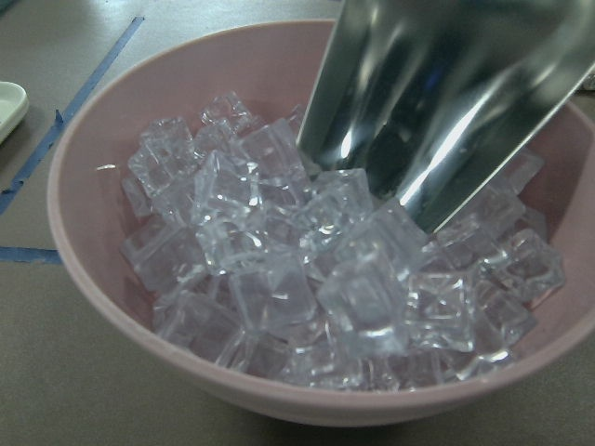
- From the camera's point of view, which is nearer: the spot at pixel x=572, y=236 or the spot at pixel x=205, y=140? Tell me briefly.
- Going with the spot at pixel x=572, y=236.
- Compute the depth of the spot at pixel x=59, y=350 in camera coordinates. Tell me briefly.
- About 8.1 inches.
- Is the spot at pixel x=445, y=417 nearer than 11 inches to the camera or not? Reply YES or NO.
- YES
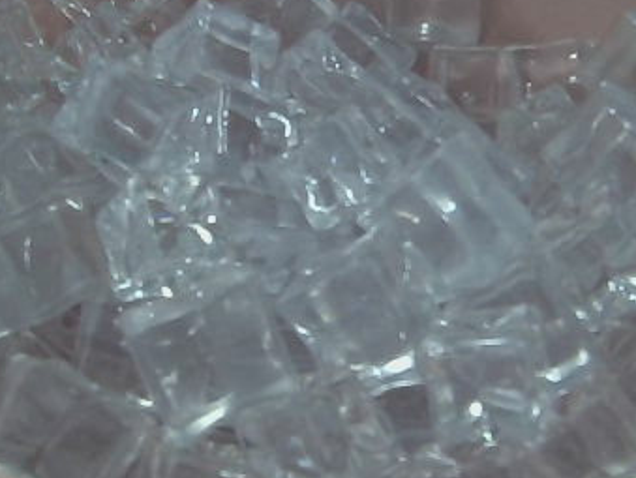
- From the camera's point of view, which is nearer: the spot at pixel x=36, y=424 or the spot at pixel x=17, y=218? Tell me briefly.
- Going with the spot at pixel x=36, y=424.
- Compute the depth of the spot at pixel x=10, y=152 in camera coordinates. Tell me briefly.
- About 6.9 inches.
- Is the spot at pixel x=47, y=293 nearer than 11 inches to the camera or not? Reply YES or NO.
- YES
